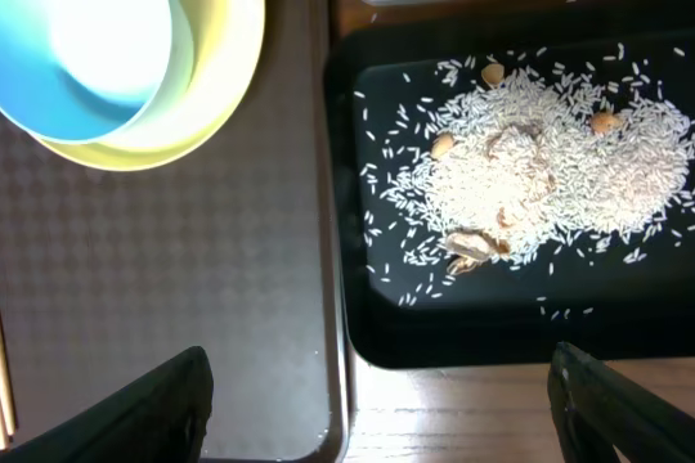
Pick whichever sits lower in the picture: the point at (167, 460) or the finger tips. the point at (167, 460)
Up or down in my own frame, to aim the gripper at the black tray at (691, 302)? down
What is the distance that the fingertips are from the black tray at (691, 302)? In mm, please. 252
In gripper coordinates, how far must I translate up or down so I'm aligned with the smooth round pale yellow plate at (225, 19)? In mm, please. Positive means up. 83
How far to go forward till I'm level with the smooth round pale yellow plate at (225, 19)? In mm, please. 210
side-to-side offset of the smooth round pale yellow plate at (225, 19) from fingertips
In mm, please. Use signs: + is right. -90
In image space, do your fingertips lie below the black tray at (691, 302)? yes
